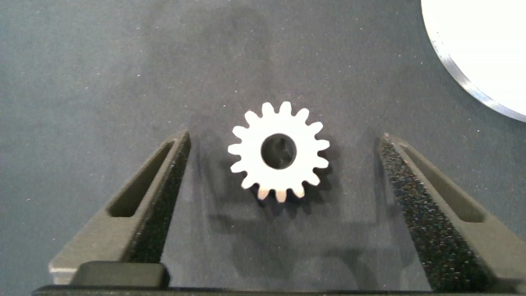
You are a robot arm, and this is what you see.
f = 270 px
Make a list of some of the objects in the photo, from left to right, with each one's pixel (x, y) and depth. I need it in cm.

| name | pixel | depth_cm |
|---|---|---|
| white gear | [300, 170] | 11.0 |
| white round disc | [482, 43] | 13.0 |

